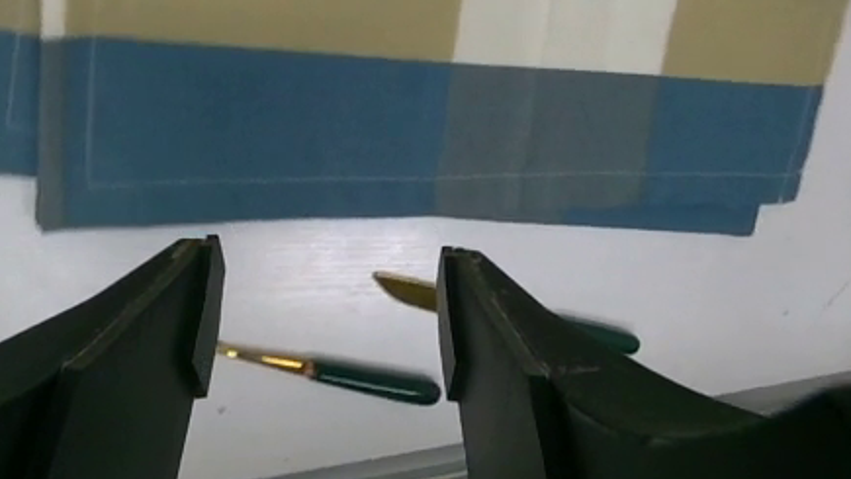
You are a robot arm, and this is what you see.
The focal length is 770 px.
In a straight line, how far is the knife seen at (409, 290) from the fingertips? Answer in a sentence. Distance is 0.262 m.
